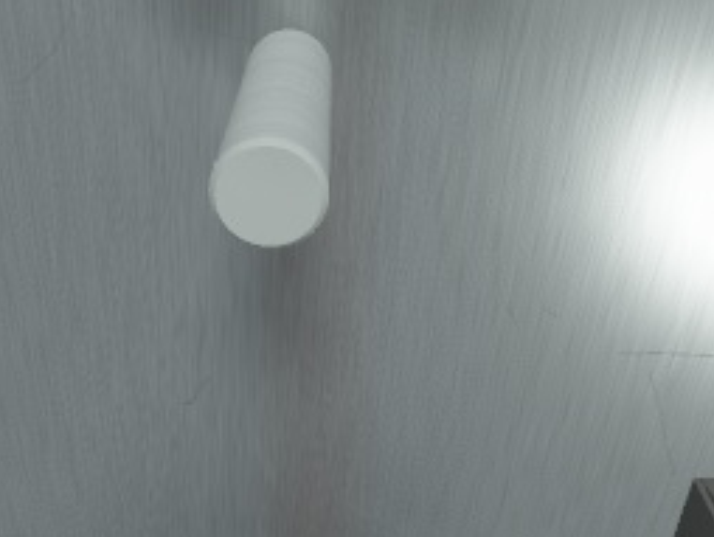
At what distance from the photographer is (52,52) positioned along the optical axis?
8.11 inches

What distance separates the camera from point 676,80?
0.702ft

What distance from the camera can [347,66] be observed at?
210 millimetres

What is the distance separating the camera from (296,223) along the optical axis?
0.481 ft

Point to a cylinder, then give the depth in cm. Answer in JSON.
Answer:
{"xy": [276, 144], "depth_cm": 14.0}

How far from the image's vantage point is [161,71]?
20.9 centimetres

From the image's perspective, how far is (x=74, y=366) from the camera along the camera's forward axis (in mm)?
250

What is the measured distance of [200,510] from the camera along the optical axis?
0.278 meters

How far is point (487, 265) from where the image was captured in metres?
0.237
